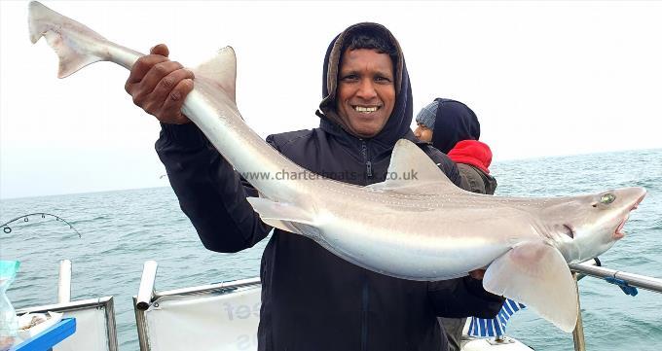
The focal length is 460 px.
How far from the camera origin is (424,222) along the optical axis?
2219 millimetres

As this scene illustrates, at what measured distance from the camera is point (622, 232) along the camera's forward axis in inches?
88.2

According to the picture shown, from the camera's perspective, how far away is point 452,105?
4.75 m

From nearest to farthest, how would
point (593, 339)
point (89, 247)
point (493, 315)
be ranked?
point (493, 315) → point (593, 339) → point (89, 247)

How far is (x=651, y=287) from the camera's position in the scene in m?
3.10

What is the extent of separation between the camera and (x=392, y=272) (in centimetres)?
214

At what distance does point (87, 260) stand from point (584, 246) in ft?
69.3

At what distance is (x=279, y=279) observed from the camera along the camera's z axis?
8.25 ft

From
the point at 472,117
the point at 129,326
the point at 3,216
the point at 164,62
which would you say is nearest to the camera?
the point at 164,62

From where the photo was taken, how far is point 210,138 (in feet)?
7.18

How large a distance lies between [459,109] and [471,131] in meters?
0.26

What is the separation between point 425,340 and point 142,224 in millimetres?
35128

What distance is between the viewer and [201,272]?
51.9 ft

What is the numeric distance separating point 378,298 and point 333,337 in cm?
31

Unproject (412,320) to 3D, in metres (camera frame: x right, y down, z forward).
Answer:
(0.45, 0.81, 2.56)

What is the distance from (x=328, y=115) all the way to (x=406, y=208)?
1.00m

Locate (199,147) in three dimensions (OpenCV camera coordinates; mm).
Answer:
(-653, -140, 2279)

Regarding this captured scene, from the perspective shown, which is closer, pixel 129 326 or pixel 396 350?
pixel 396 350

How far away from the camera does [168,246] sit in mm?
22109

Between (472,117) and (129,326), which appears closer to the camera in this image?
(472,117)

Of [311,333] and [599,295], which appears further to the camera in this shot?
[599,295]

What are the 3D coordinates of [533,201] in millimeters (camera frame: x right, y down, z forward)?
(1037, 135, 2363)

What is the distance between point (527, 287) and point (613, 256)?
14.1 meters
